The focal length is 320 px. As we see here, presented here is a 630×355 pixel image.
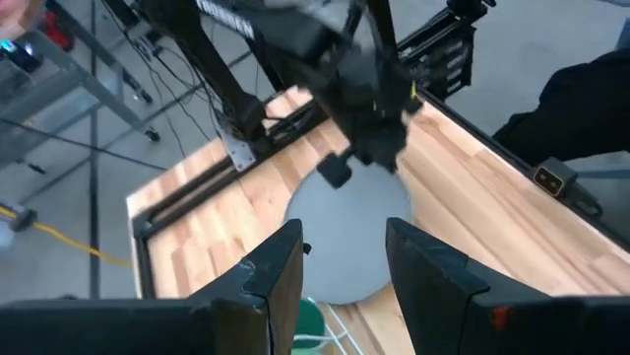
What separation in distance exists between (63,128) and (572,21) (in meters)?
3.078

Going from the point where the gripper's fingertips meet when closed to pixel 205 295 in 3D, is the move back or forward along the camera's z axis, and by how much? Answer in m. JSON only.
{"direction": "back", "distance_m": 0.051}

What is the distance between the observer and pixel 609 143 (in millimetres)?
725

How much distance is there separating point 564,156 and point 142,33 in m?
1.218

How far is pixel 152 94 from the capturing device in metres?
2.827

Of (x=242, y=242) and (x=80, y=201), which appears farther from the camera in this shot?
(x=80, y=201)

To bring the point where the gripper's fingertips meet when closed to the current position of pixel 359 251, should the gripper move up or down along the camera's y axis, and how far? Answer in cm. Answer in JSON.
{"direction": "down", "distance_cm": 10.2}

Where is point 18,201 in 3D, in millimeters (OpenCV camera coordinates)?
(-2453, 169, 2584)

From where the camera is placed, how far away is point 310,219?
2.001 ft

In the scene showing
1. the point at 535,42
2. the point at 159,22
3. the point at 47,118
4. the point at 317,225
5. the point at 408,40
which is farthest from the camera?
the point at 47,118

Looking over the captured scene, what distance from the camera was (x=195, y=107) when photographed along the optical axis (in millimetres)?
2471

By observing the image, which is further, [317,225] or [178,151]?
[178,151]

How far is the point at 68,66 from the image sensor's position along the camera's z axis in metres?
1.789

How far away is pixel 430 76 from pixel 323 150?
16.37 inches

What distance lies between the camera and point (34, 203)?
248.6 cm

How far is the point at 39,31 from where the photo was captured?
1.652m

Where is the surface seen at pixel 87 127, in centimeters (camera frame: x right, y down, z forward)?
(-210.4, -48.4, 288.0)

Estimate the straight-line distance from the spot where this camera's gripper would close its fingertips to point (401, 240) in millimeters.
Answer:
23

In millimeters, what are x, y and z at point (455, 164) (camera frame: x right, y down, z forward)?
(259, -31, 599)

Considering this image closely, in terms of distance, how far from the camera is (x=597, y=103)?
0.711m

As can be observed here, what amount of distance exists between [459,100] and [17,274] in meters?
2.943

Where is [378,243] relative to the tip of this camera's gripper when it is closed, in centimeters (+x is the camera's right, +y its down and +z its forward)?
(9.2, 8.6, 42.9)

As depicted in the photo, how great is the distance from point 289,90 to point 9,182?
3.284m

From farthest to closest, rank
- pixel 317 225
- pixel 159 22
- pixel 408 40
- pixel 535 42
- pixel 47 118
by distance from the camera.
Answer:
pixel 47 118
pixel 535 42
pixel 408 40
pixel 317 225
pixel 159 22

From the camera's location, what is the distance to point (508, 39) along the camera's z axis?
1.725 meters

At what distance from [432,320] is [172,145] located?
250.8cm

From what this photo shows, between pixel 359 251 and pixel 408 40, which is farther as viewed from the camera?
pixel 408 40
